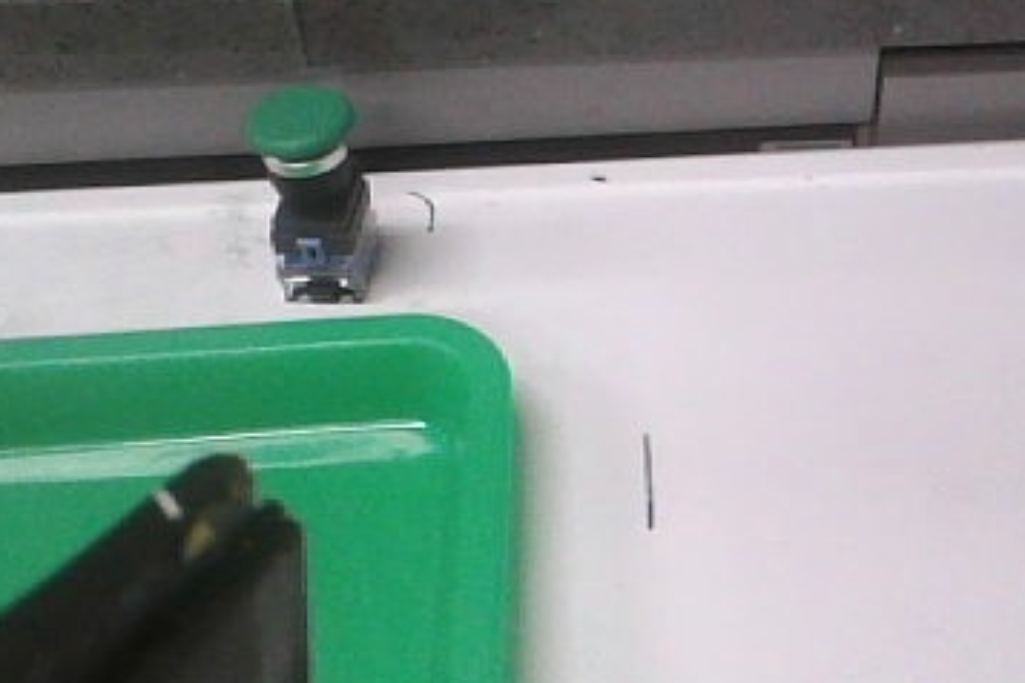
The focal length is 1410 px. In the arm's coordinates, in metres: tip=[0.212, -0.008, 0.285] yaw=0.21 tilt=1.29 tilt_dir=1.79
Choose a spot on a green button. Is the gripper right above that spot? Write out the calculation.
Green button: at (302, 121)
Going straight down, the gripper lands: below the image
Offset right in the image ≈ -0.139 m
Offset up in the image ≈ 0.329 m
Image right, in the arm's axes = (cos(yaw), sin(yaw)) = (cos(0.21), sin(0.21)) = (0.978, 0.208)
Image up, in the arm's axes = (-sin(yaw), cos(yaw)) = (-0.208, 0.978)
Move = offset right × image right + offset up × image up = -0.139 × (0.978, 0.208) + 0.329 × (-0.208, 0.978) = (-0.204, 0.293) m
New position = tip + move = (0.212, -0.008) + (-0.204, 0.293) = (0.008, 0.285) m
Distance to move = √((-0.204)² + 0.293²) = 0.357 m
Lined up (within 0.02 m)? 0.357 ≥ 0.02, so no
